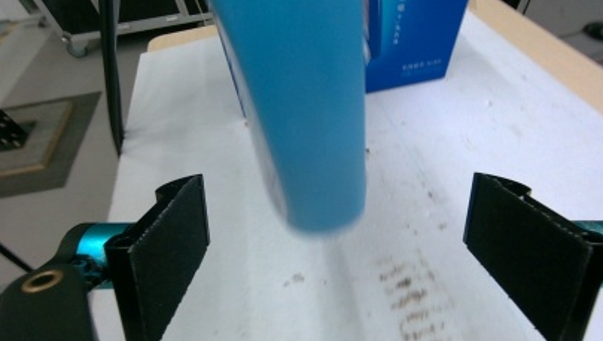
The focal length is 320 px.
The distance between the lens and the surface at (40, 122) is 59 inches.
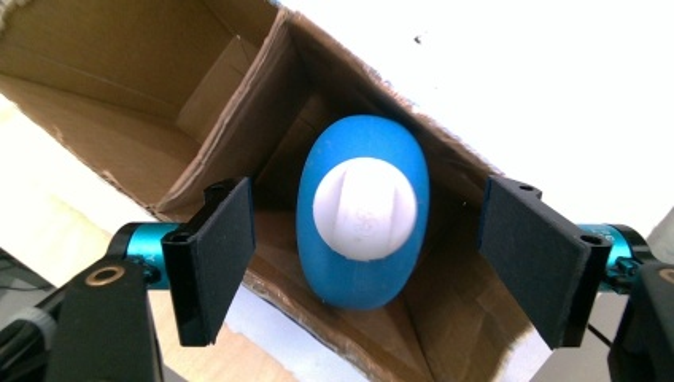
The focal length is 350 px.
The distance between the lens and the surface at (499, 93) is 11 inches.
